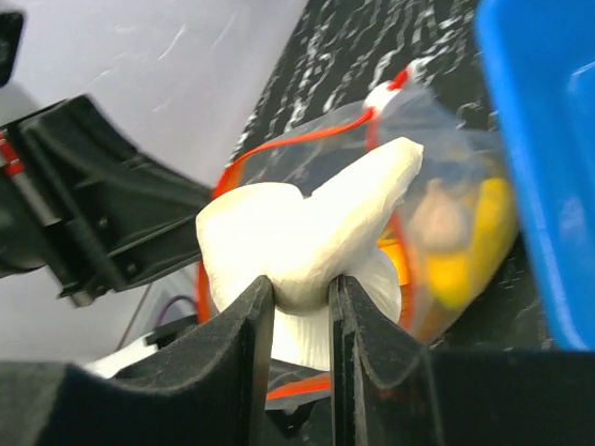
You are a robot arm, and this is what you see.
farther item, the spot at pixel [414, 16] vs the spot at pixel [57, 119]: spot at pixel [414, 16]
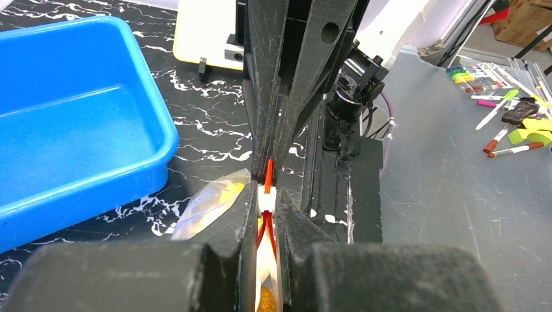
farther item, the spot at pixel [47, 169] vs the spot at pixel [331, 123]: spot at pixel [331, 123]
